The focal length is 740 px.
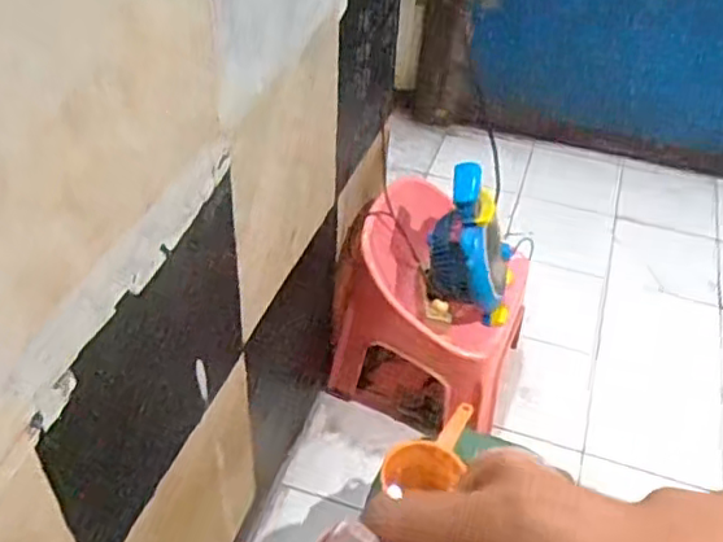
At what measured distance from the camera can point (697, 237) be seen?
2191 millimetres

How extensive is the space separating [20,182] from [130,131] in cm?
14.1

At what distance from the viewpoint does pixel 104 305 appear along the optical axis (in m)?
0.719

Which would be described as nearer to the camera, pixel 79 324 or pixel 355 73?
pixel 79 324

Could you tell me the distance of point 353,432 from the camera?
5.392ft

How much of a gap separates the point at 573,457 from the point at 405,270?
0.552 meters

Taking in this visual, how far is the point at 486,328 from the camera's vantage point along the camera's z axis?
1.525 metres

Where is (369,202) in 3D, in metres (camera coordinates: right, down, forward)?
(0.015, -0.133, 1.455)

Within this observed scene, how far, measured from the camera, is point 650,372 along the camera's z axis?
6.337ft

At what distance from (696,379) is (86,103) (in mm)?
1744

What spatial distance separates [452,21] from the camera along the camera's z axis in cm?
192.6

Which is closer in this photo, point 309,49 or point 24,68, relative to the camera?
point 24,68

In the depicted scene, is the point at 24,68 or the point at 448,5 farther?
the point at 448,5

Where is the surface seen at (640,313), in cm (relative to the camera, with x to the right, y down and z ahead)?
(74.9, 11.3, 199.6)

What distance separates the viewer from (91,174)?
65.1 cm

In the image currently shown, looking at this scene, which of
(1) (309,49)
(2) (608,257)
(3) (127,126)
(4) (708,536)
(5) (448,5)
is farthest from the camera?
(2) (608,257)

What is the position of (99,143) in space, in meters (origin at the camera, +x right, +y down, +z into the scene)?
(-0.228, -0.111, 0.646)

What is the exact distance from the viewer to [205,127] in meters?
0.802

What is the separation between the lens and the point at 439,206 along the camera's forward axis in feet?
5.503

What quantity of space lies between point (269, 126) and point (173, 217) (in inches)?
11.34

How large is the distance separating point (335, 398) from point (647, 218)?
116.0 centimetres

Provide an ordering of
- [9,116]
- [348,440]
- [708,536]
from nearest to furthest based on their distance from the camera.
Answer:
[708,536] < [9,116] < [348,440]

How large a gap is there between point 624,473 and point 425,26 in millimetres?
1216
